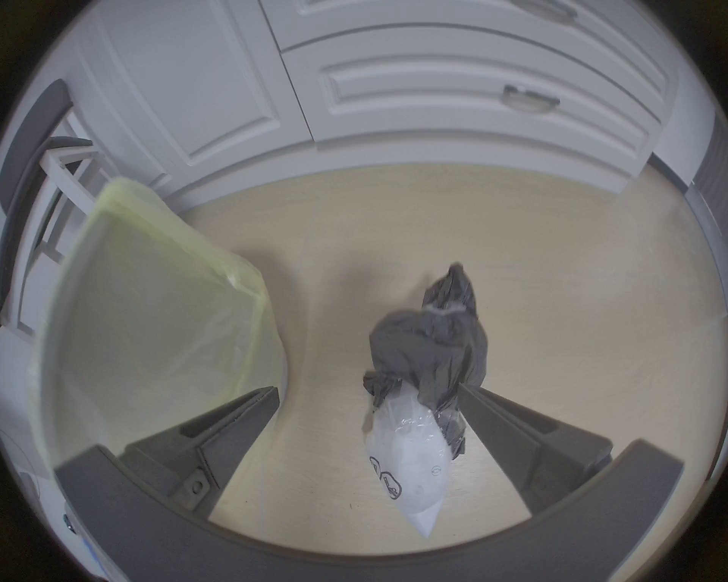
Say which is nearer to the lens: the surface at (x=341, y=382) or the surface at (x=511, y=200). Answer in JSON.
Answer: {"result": "surface at (x=341, y=382)"}
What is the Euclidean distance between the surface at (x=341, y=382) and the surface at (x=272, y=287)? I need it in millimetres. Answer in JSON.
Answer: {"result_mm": 186}
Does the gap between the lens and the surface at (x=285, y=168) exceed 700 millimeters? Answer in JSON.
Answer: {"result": false}
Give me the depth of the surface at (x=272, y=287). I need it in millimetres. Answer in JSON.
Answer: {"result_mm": 302}
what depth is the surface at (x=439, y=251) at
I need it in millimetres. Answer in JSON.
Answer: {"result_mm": 271}
